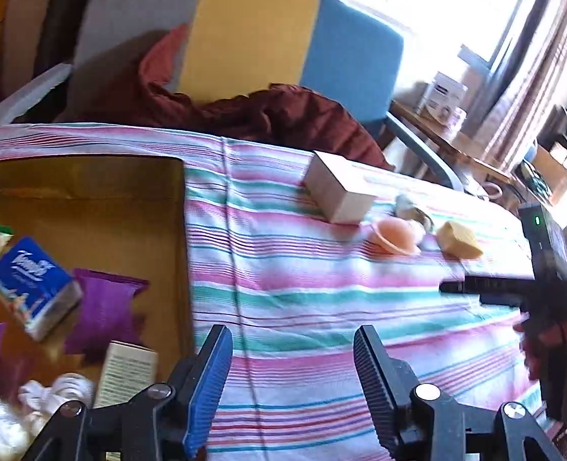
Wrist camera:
Input: Work out which of the gold box at (x=108, y=210) and the dark red cloth at (x=249, y=109) is closer to the camera.
Output: gold box
Input: What's the depth to pixel (x=142, y=70) in millimetres?
Output: 629
Input: Am I right that the chair at (x=244, y=39) is closer to the camera than pixel (x=468, y=107), or not?
Output: Yes.
Input: distance from the gold box at (x=108, y=210) to the chair at (x=244, y=39) in millimetres?
Output: 792
Input: What is the Euclidean distance between the blue tissue pack at (x=35, y=285) and the dark red cloth at (x=249, y=109) in millimetres?
Output: 603
Input: Which one is closer to the lens, the cluttered desk at (x=546, y=159) or the blue tissue pack at (x=35, y=285), in this image?
Output: blue tissue pack
Input: Answer this for the image: pixel (x=351, y=39) closer to the camera than pixel (x=93, y=329)?
Output: No.
Input: Can you tell how much farther the camera is from pixel (x=431, y=187) than from pixel (x=106, y=398) in millimetres?
Output: 503
